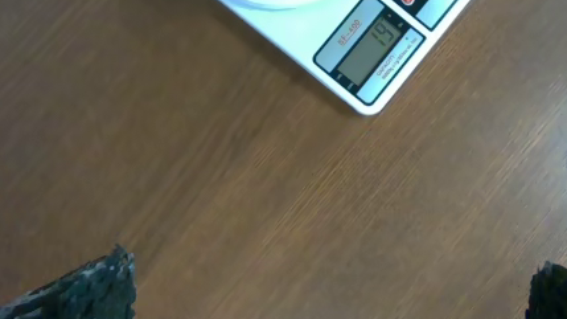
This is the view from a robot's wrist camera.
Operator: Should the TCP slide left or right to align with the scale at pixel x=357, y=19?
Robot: Right
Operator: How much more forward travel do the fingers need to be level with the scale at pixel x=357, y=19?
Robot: ~25.0 centimeters
